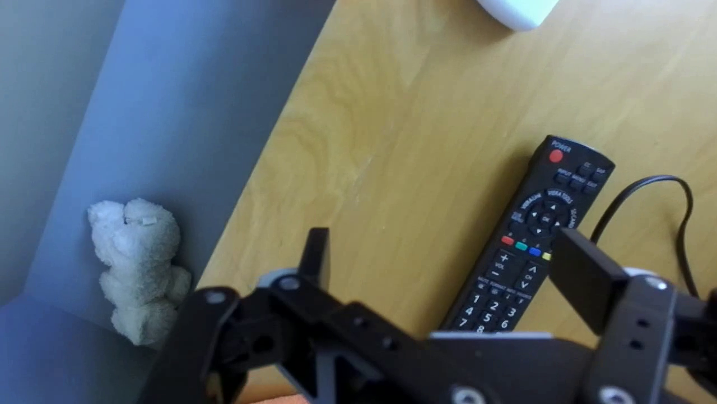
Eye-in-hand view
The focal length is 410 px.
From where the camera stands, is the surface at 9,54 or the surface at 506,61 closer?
surface at 506,61
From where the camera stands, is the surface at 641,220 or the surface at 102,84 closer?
surface at 641,220
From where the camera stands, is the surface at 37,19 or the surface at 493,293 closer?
surface at 493,293
